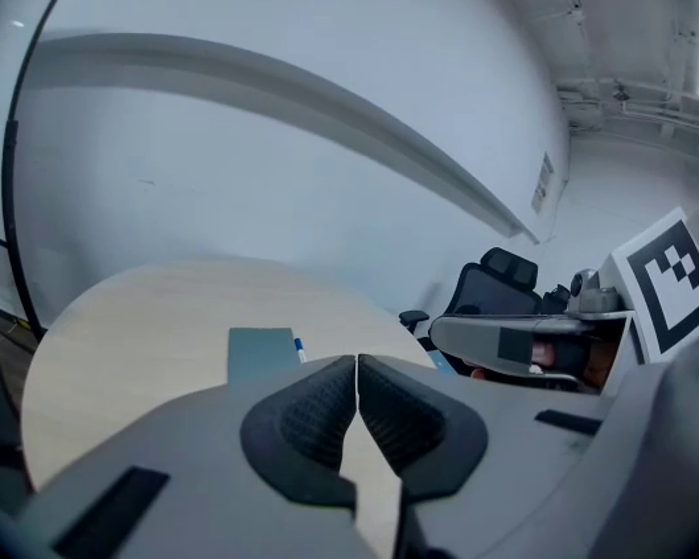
[request] Which is the closer of the two, point (453, 119) or the notebook at (259, 354)? Reply in plain English.
[reply] Of point (453, 119) and the notebook at (259, 354), nearest the camera position is the notebook at (259, 354).
[request] Distance of the notebook at (259, 354) relative to point (321, 307)? Roughly is fine. Reply in plain English.
[reply] In the real scene, point (321, 307) and the notebook at (259, 354) are separated by 30 centimetres, point to point.
[request] Check if point (272, 200) is closer to camera than point (525, 164). (yes/no)
[reply] Yes.
[request] Depth of point (321, 307) from the viewer? Roughly is fine. Reply in plain English.
[reply] From the viewpoint of this photo, point (321, 307) is 68 centimetres away.
[request] Camera distance of point (296, 320)? Roughly is fine. Reply in plain English.
[reply] The scene depth at point (296, 320) is 58 centimetres.
[request] Can you estimate how far point (508, 253) is from point (453, 119)? Roughly is fine. Reply in plain English.
[reply] Point (453, 119) and point (508, 253) are 82 centimetres apart.
[request] Say the depth of point (508, 253). Roughly is fine. Reply in plain English.
[reply] Relative to the camera, point (508, 253) sits at a depth of 100 centimetres.
[request] If I'm looking through this camera, how far away is point (469, 332)? Roughly is fine. Reply in plain English.
[reply] Point (469, 332) lies at roughly 12 centimetres from the camera.
